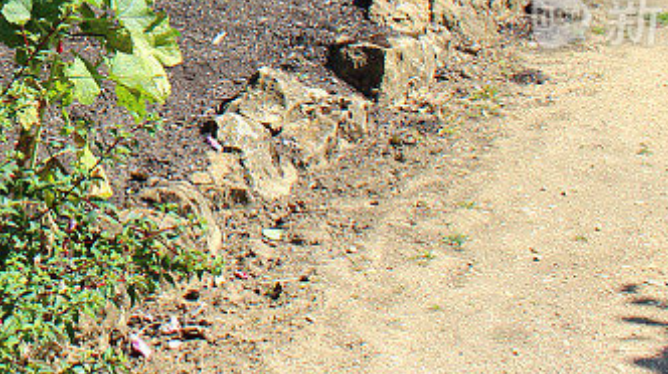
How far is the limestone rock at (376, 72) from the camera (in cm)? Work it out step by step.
Endpoints: (327, 65), (439, 65)
Actual span ≈ 33.3 cm
Apparent span = 439 − 327 = 112 px
Focal length ≈ 1490 px
Depth = focal length × actual span ÷ apparent span = 1490 × 33.3 ÷ 112 = 443.0 cm
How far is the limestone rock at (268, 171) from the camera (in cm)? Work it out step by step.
Endpoints: (259, 144), (282, 198)
Actual span ≈ 15.5 cm
Apparent span = √((282 − 259)² + (198 − 144)²) = 59 px
Depth = focal length × actual span ÷ apparent span = 1490 × 15.5 ÷ 59 = 391.4 cm
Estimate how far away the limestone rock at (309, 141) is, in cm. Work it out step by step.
Endpoints: (278, 137), (339, 137)
Actual span ≈ 16.8 cm
Apparent span = 339 − 278 = 61 px
Depth = focal length × actual span ÷ apparent span = 1490 × 16.8 ÷ 61 = 410.4 cm
